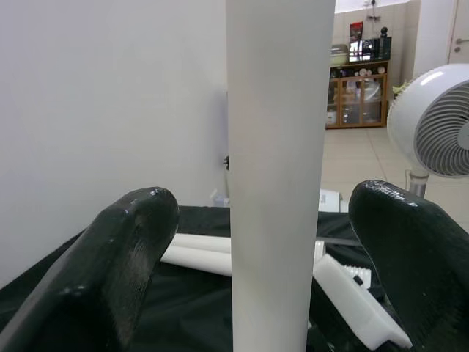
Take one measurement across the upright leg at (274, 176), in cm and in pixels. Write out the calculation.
Actual size: about 3.1 cm
Edges: (230, 176), (320, 176)
Size in the image = 320 - 230 = 90 px
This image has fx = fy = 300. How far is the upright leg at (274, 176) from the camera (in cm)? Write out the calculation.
Depth = focal length * actual size / size in the image = 300 * 3.1 / 90 = 10.3 cm
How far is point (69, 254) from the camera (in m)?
0.060
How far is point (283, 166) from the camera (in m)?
0.096
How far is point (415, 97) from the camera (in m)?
0.623
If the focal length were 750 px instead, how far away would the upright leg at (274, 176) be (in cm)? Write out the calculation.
Depth = focal length * actual size / size in the image = 750 * 3.1 / 90 = 25.8 cm
